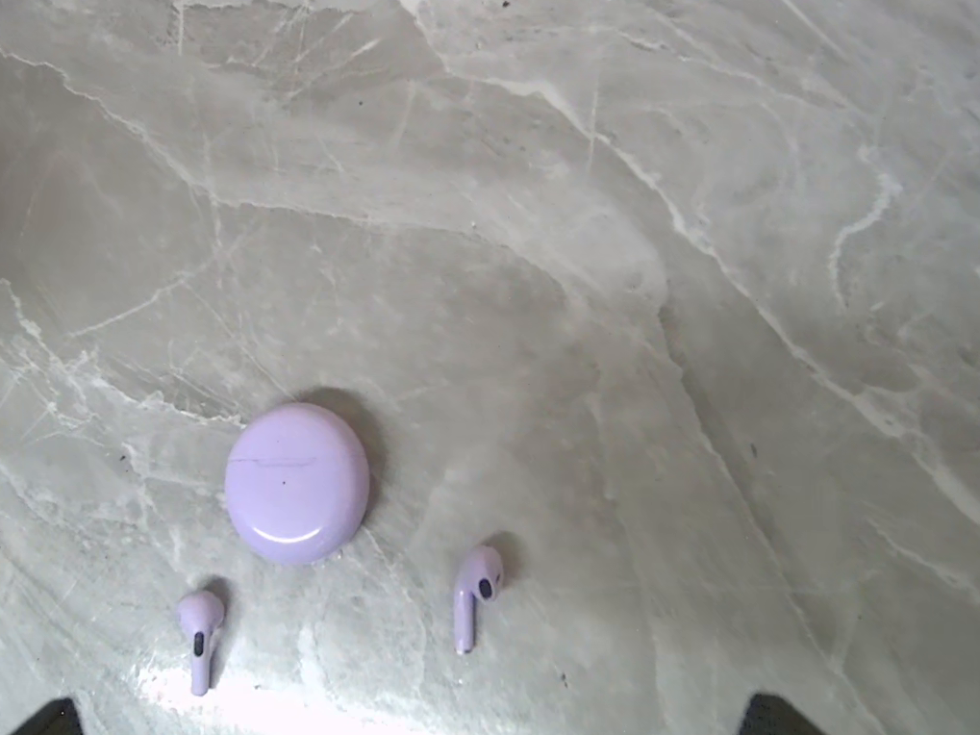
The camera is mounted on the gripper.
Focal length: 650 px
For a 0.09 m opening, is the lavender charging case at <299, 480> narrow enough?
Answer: yep
